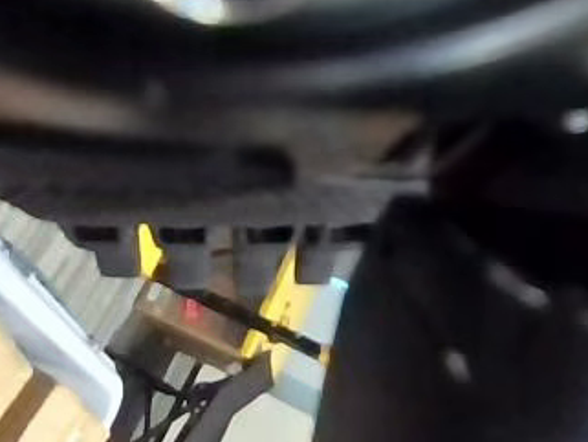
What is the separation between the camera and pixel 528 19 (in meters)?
0.051

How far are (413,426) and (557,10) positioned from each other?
3.6cm

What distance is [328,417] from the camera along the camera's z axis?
60 mm

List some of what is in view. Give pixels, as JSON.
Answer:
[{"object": "pale bin", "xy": [13, 292]}]

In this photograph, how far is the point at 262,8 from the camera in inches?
1.94

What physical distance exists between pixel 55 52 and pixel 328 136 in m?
0.026

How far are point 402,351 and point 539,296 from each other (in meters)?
0.012

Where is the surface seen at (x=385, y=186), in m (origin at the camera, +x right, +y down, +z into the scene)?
(0.010, -0.004, 0.065)

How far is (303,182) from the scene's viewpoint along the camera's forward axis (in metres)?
0.065

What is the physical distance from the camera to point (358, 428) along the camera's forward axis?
5.5 centimetres

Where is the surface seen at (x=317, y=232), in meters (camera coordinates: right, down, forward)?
(0.004, 0.002, 0.100)

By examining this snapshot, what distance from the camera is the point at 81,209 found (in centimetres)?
7.3

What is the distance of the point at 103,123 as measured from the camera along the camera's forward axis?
5.3 cm

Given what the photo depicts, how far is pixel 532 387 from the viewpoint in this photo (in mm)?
45
